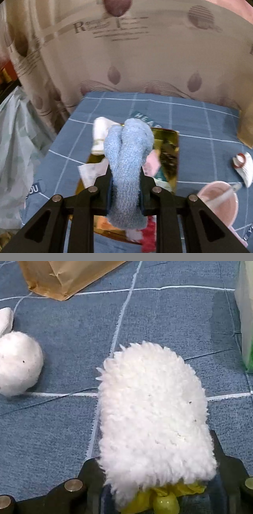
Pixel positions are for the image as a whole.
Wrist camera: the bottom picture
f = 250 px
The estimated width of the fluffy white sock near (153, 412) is 4.4 cm.
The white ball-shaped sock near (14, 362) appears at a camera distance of 13.6 cm.
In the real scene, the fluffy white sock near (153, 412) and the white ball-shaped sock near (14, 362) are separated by 10.4 cm, point to point.
